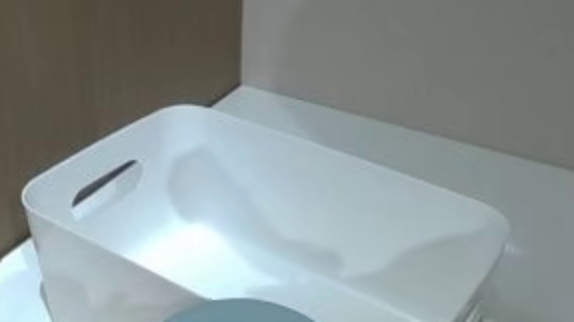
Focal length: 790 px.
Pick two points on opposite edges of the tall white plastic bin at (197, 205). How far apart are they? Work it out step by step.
Real span ~ 31.8 cm
Edges: (35, 245), (502, 218)
Apparent span = sqrt((502 - 35)**2 + (245 - 218)**2) = 468 px
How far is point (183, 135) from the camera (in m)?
0.679
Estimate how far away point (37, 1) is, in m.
0.632
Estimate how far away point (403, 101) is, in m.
0.873
